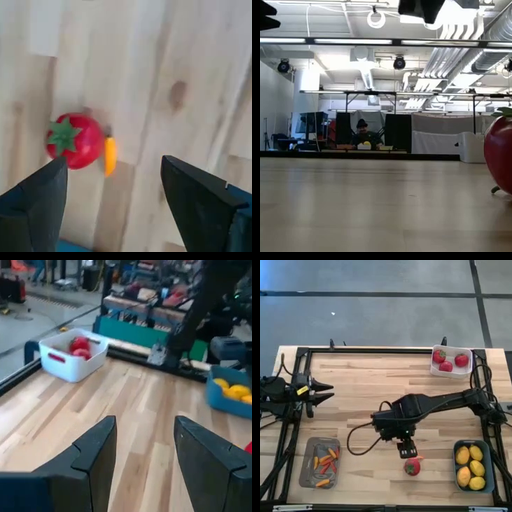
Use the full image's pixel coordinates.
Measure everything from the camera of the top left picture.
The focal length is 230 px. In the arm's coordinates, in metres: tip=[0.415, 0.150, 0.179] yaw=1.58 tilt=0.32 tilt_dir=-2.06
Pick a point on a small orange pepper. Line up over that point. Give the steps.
Small orange pepper: pixel (109, 155)
Where the gripper would land: (146, 112)
Error right in the image ≈ -0.044 m
Error up in the image ≈ -0.058 m
Image right, in the arm's axes = (cos(yaw), sin(yaw)) = (cos(1.58), sin(1.58)) = (-0.009, 1.000)
Image up, in the arm's axes = (-sin(yaw), cos(yaw)) = (-1.000, -0.009)
Move = error right · image right + error up · image up = -0.044 · (-0.009, 1.000) + (-0.058) · (-1.000, -0.009) = (0.058, -0.043) m
Target = tip + move = (0.415, 0.150) + (0.058, -0.043) = (0.473, 0.107) m
Length of the move = √(0.058² + (-0.043)²) = 0.072 m
Lined up before moving (within 0.02 m)? 0.072 ≥ 0.02, so no
